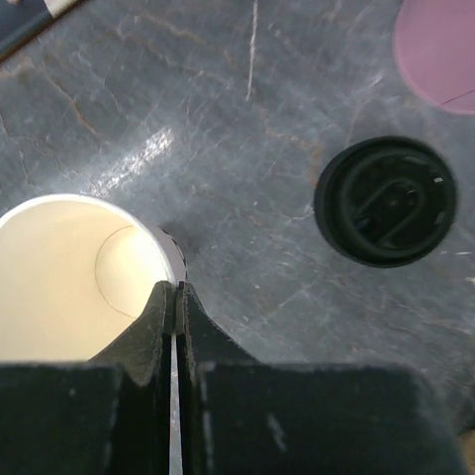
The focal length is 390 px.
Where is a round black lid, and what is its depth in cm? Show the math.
Position in the image: (386, 201)
Opposite edges: (385, 137), (385, 267)
Size in the image = 267 - 137 = 130 px
Real size ≈ 8.7 cm
Depth = focal length * real size / size in the image = 390 * 8.7 / 130 = 26.1 cm
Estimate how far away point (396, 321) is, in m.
0.284
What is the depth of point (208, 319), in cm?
10.5
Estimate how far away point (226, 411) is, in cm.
3.3
